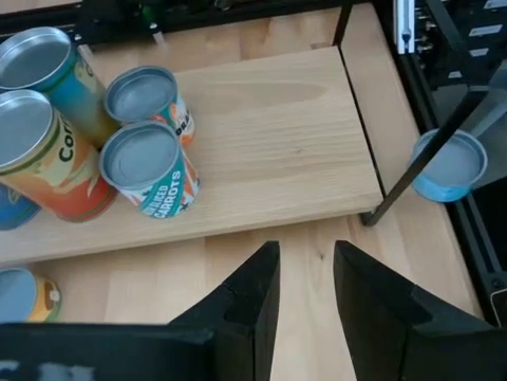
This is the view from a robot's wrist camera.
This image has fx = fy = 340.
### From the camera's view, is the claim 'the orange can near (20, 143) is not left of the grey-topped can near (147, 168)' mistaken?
Yes

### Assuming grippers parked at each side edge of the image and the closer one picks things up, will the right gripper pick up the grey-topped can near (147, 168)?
No

